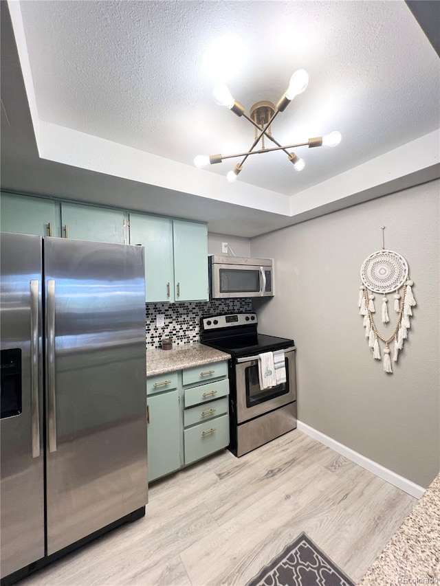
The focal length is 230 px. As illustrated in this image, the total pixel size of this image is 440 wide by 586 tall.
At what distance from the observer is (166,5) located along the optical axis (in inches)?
31.9

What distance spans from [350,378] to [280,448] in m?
0.94

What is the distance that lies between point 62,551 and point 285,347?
7.04 ft

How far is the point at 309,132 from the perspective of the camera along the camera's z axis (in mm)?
1433

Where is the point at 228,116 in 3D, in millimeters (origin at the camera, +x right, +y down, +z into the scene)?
(46, -953, 1266)

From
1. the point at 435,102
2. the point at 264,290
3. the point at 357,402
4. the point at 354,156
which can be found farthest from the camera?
the point at 264,290

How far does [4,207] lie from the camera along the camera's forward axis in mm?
1526

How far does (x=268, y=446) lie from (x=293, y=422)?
16.7 inches

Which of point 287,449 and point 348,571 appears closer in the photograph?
point 348,571

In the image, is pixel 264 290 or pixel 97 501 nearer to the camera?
pixel 97 501

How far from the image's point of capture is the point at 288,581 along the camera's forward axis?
121cm

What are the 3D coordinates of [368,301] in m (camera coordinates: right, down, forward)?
(1.22, 0.07, 1.92)

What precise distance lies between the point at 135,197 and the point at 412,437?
2.71 meters

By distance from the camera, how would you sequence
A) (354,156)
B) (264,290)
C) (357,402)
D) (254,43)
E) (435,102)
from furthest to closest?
(264,290) → (357,402) → (354,156) → (435,102) → (254,43)

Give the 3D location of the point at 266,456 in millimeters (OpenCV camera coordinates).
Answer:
(419, 1478, 2121)

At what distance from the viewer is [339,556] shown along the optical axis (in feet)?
4.32

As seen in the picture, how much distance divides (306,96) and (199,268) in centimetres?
151

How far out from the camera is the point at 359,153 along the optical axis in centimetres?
164

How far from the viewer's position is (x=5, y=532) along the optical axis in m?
1.14

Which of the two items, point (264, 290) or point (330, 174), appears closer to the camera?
point (330, 174)

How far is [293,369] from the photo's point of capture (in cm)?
254

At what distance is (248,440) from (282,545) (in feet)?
2.63

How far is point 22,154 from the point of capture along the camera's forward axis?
1233 millimetres
